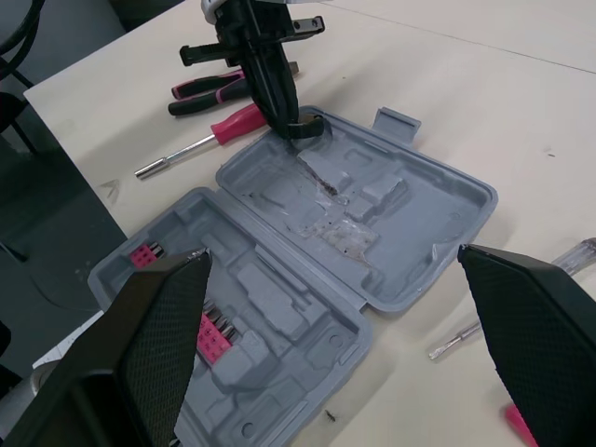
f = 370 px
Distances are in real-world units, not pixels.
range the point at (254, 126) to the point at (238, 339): 0.225 metres
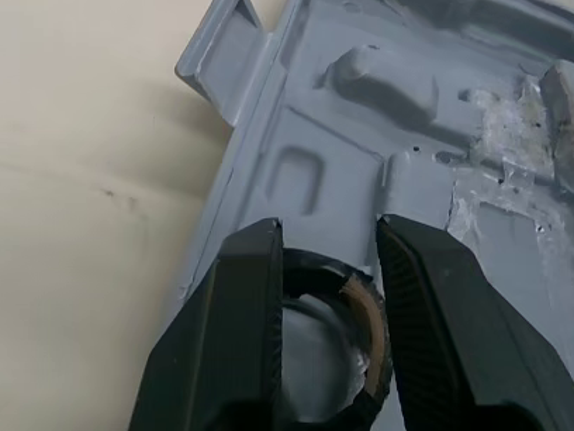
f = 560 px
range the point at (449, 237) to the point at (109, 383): 0.081 metres
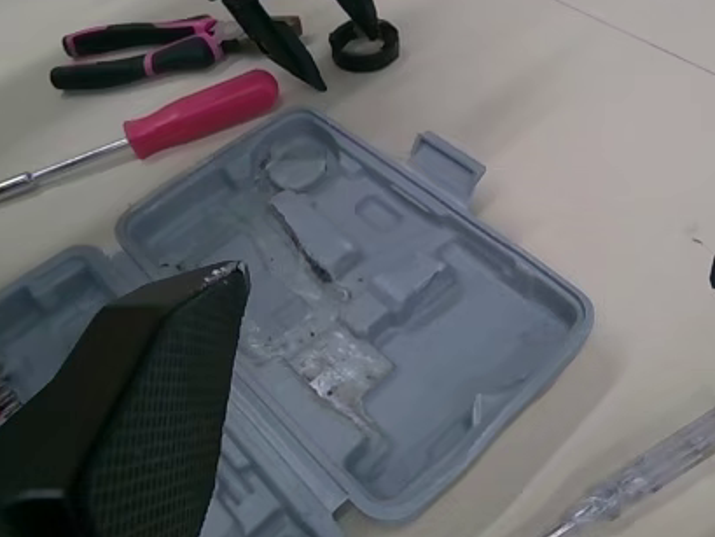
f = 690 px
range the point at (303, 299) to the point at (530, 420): 0.111 metres
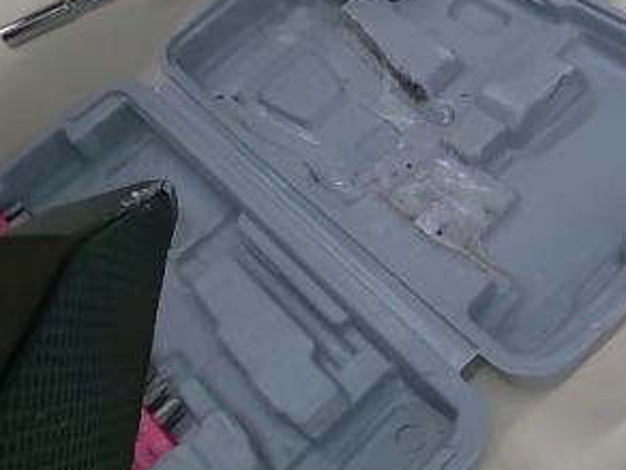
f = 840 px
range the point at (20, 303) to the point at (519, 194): 0.216 metres
